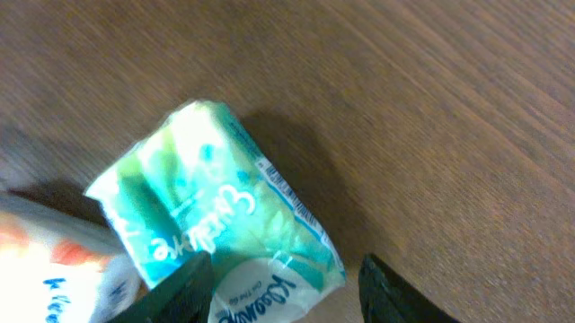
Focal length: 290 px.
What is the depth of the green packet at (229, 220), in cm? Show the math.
Real size: about 5.3 cm
Endpoints: (148, 285), (283, 178)
Size in the image = sqrt((283 - 148)^2 + (285 - 178)^2) = 172 px
Depth = focal length * real size / size in the image = 290 * 5.3 / 172 = 8.9 cm
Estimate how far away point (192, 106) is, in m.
0.094
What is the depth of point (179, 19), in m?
0.129
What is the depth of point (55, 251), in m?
0.089
